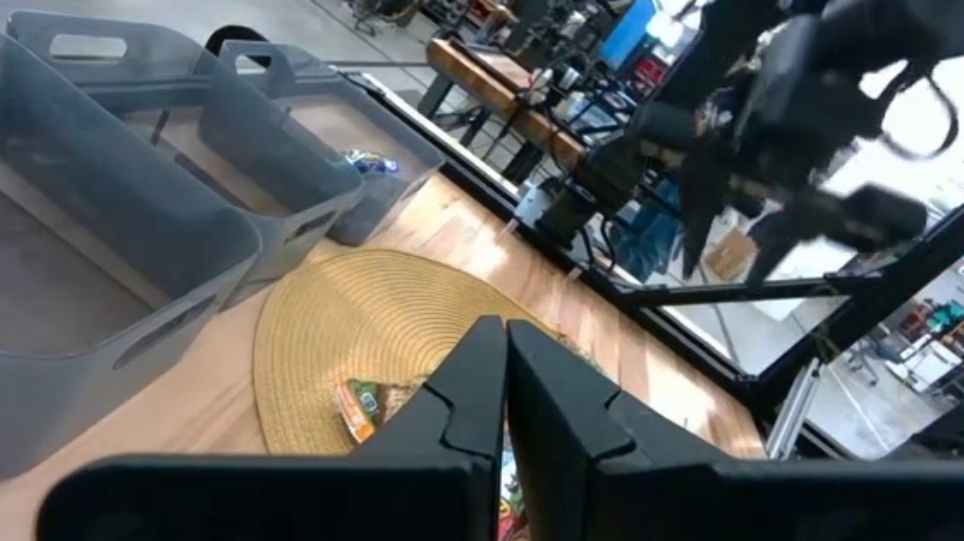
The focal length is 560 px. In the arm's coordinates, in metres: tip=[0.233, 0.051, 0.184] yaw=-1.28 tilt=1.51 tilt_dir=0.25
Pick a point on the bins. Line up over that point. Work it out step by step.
Bins: at (114, 194)
Where the gripper would land: below the image
Offset right in the image ~ -0.152 m
Offset up in the image ~ 0.200 m
Image right, in the arm's axes = (cos(yaw), sin(yaw)) = (cos(-1.28), sin(-1.28)) = (0.287, -0.958)
Image up, in the arm's axes = (-sin(yaw), cos(yaw)) = (0.958, 0.287)
Move = offset right * image right + offset up * image up = -0.152 * (0.287, -0.958) + 0.200 * (0.958, 0.287) = (0.148, 0.203) m
Goal = tip + move = (0.233, 0.051) + (0.148, 0.203) = (0.381, 0.254) m
Distance to move = sqrt(0.148**2 + 0.203**2) = 0.251 m
Lined up to begin with (within 0.02 m)? 0.251 >= 0.02, so no
